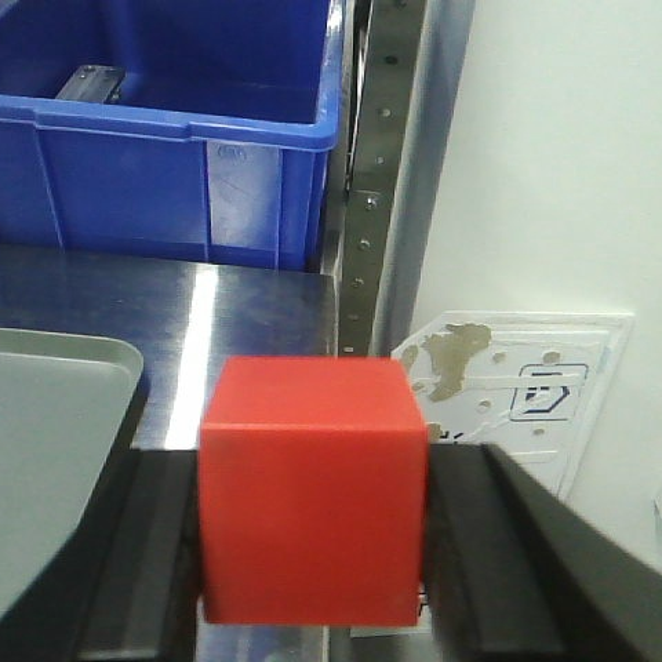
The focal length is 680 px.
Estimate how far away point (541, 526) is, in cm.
8.5
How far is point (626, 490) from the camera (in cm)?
104.9
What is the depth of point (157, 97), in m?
0.915
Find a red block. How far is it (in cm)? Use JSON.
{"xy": [313, 451], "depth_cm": 9.8}
